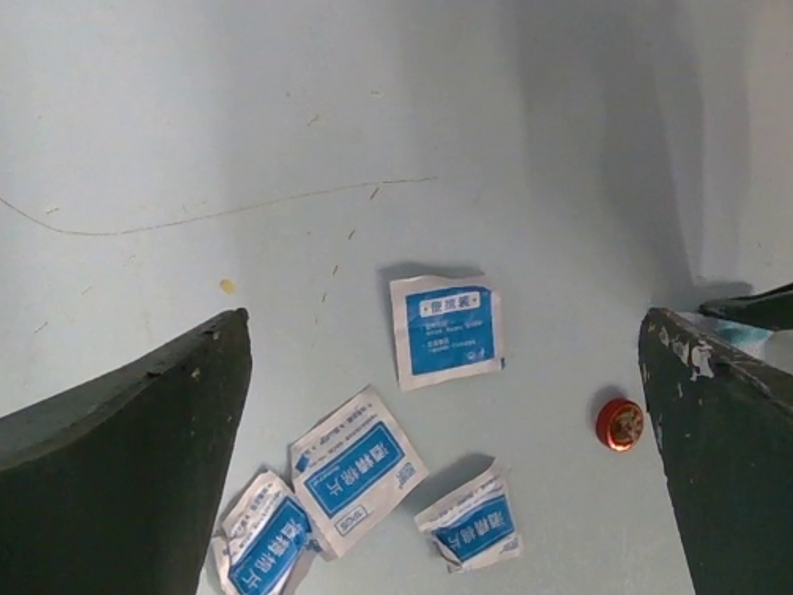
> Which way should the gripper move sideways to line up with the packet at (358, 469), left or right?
left
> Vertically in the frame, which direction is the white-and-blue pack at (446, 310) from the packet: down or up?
up
